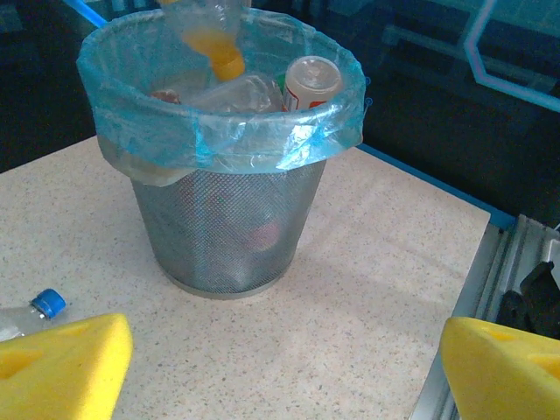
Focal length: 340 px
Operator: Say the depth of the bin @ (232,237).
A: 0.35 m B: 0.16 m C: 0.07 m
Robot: A
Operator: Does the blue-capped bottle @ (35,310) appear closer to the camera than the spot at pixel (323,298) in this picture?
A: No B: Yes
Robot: B
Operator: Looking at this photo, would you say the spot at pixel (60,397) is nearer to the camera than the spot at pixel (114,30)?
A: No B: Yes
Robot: B
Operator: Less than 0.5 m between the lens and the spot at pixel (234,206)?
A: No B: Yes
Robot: B
